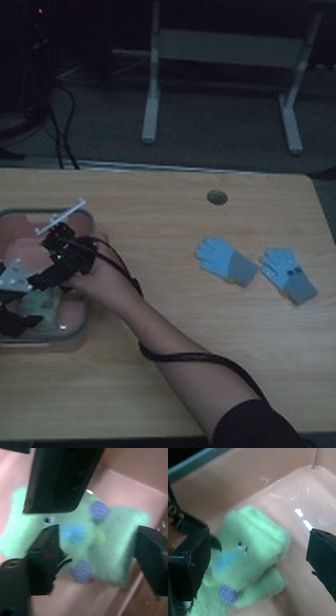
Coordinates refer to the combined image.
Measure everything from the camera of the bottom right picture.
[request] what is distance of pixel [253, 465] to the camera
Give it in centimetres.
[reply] That's 17.8 centimetres.
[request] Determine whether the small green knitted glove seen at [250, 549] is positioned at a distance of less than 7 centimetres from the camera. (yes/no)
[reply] no
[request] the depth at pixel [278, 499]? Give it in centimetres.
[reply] It's roughly 20.6 centimetres from the lens.
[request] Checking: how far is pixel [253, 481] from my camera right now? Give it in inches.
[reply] Around 7.8 inches.
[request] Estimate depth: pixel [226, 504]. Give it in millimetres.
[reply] Approximately 204 millimetres.
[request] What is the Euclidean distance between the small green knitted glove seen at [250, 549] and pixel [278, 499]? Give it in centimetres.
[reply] Estimated: 9.8 centimetres.
